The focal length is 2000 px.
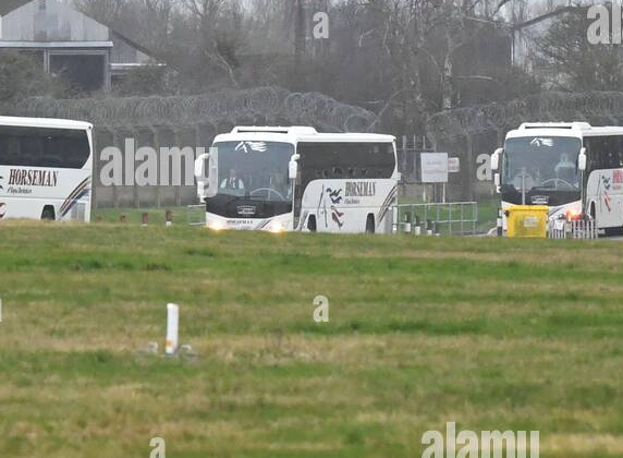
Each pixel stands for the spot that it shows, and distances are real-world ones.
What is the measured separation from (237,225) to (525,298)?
29.7m

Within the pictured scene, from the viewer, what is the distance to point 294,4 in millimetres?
72186

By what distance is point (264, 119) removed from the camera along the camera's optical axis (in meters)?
67.2

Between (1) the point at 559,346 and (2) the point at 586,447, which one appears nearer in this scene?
(2) the point at 586,447

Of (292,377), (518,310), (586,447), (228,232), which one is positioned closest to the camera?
(586,447)

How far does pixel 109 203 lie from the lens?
6612 centimetres

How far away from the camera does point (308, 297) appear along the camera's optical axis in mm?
20294

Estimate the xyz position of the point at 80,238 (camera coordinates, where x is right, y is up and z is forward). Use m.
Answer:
(-3.07, -0.12, 26.47)

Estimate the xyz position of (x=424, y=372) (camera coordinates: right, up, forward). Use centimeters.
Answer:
(84, -108, 1517)

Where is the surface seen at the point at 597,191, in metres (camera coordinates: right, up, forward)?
(7.88, 1.04, 56.19)

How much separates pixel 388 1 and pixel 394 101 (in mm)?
4512

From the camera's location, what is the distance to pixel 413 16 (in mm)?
73645

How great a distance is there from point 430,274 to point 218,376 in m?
9.09

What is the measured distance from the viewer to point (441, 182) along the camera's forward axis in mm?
60652

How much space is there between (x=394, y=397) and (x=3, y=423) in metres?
2.87

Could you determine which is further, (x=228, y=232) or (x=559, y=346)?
(x=228, y=232)

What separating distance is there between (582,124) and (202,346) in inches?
1671

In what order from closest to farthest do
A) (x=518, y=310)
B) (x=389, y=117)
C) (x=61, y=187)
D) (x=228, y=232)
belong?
(x=518, y=310) < (x=228, y=232) < (x=61, y=187) < (x=389, y=117)

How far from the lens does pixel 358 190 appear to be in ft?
173

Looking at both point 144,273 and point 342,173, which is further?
point 342,173

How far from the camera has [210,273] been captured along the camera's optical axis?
22341mm

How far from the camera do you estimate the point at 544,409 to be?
13.5 m

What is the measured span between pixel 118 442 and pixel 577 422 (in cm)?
304
